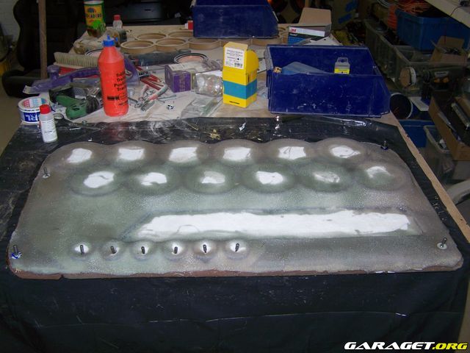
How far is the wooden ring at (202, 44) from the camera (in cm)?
230.9
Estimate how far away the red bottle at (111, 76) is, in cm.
164.3
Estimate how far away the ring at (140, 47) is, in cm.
225.4
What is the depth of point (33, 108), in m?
1.633
